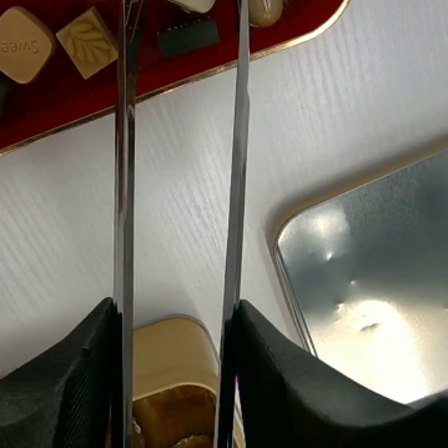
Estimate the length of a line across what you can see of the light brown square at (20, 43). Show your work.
True size ≈ 2.7 cm
Endpoints: (0, 71), (38, 19)
Size in the image = √((38 − 0)² + (71 − 19)²) = 64 px
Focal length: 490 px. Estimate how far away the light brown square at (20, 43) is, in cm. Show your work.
Distance from the camera = focal length × true size ÷ size in the image = 490 × 2.7 ÷ 64 = 20.7 cm
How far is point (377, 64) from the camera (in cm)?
23.1
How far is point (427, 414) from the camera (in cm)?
3.7
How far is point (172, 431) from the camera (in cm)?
25.1
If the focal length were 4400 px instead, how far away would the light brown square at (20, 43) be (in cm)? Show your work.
Distance from the camera = focal length × true size ÷ size in the image = 4400 × 2.7 ÷ 64 = 185.6 cm
